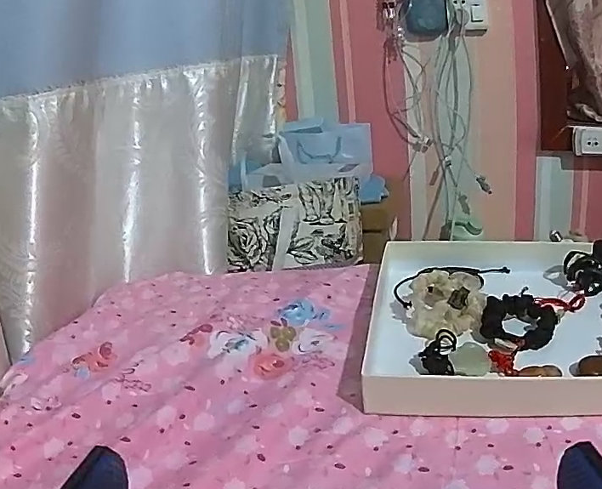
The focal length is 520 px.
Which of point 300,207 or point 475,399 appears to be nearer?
point 475,399

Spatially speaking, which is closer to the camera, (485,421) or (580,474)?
(580,474)

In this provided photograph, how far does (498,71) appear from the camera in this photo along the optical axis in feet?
3.391

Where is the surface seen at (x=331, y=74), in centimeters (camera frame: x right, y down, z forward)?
(6.2, -37.8, 112.6)

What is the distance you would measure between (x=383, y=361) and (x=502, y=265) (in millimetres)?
204

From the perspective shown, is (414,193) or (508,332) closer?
(508,332)

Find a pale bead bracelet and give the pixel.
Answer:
(446, 303)

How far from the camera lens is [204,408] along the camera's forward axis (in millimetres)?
353

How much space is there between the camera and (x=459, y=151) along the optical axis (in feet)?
3.649

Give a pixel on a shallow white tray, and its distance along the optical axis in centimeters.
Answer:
(570,396), 30.4 centimeters

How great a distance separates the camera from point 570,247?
1.628ft

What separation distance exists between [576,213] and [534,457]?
3.208ft

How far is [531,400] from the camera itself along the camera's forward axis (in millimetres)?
312

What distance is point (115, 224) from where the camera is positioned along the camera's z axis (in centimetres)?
61.1

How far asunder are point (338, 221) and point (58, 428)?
547mm

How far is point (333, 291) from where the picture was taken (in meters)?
0.500

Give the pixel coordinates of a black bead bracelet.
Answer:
[519,315]

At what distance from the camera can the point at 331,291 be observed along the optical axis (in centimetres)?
49.8

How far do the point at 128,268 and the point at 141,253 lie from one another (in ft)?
0.085

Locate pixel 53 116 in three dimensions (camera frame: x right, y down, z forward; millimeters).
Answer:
(-238, -127, 459)
